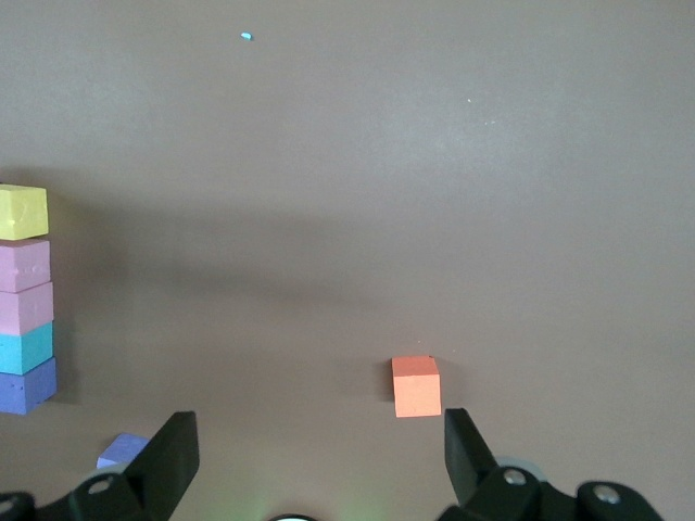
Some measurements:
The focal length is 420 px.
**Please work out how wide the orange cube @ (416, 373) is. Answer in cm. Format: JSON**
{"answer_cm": 5.8}

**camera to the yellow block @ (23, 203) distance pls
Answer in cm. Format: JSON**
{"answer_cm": 53.8}

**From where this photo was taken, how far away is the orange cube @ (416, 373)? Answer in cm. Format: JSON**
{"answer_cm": 55.6}

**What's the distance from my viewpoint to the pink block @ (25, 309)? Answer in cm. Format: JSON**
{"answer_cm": 56.2}

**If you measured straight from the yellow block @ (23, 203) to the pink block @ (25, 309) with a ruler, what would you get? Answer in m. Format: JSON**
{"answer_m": 0.143}

